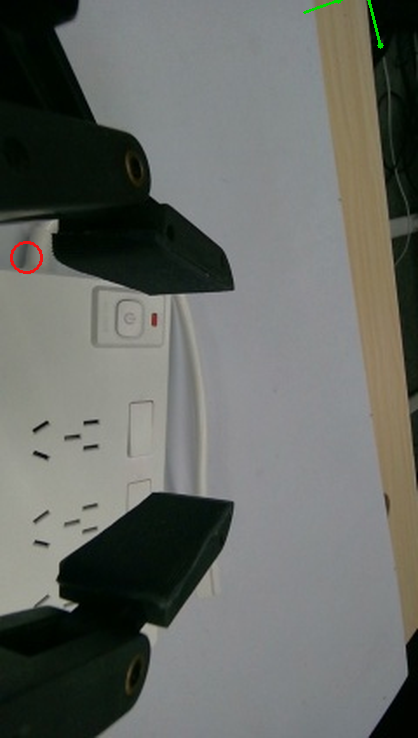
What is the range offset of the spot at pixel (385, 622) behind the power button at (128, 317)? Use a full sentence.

From the camera, the spot at pixel (385, 622) is more distant than the power button at (128, 317) by 24.2 centimeters.

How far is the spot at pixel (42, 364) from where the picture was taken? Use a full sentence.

The photo places the spot at pixel (42, 364) at a depth of 17.1 centimeters.

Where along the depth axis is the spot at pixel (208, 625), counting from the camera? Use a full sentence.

Seen from the camera, the spot at pixel (208, 625) lies at a depth of 27.7 centimeters.

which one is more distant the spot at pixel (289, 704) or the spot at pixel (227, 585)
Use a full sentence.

Of the spot at pixel (289, 704) and the spot at pixel (227, 585), the one with the larger depth is the spot at pixel (289, 704).

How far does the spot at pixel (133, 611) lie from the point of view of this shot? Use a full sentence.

Looking through the camera, the spot at pixel (133, 611) is about 7.6 centimeters away.

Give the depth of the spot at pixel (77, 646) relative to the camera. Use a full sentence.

The distance from the camera to the spot at pixel (77, 646) comes out to 6.3 centimeters.

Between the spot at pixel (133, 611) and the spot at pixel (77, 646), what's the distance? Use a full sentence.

The real-world distance between the spot at pixel (133, 611) and the spot at pixel (77, 646) is approximately 1.4 centimeters.

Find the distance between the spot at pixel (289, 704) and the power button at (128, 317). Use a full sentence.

The spot at pixel (289, 704) and the power button at (128, 317) sit about 39.0 centimeters from each other.

